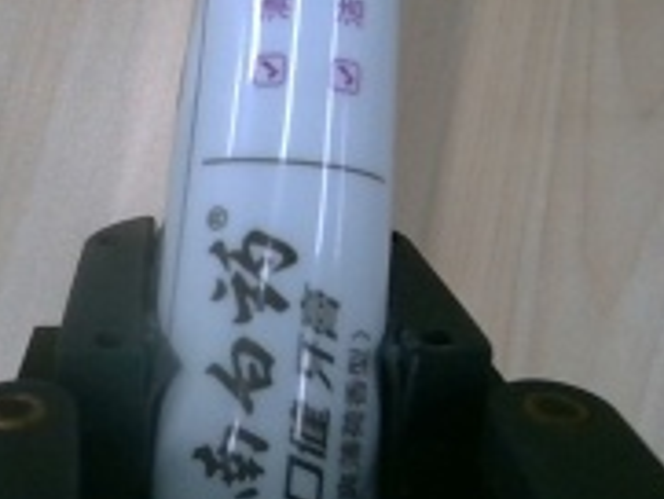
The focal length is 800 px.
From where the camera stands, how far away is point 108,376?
73 mm

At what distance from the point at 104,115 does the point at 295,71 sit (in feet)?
0.325

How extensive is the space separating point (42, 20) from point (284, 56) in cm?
11.1

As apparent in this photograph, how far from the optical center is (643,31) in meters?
0.178

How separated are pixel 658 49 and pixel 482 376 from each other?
12.3 centimetres

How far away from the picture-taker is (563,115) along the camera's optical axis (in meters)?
0.174

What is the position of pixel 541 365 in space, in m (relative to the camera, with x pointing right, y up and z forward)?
(0.039, -0.022, 0.167)

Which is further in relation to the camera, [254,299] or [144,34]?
[144,34]

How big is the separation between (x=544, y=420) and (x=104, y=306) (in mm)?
43

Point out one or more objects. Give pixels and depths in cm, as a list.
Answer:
- tube (287,159): 7.8 cm

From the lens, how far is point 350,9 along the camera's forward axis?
0.258 ft

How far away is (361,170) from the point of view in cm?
8.0

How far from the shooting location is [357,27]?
0.079 m

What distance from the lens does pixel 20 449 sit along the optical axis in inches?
2.43

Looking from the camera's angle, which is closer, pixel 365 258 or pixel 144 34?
pixel 365 258

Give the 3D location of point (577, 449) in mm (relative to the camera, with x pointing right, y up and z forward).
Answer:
(20, -16, 71)

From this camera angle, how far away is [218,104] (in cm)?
7.9
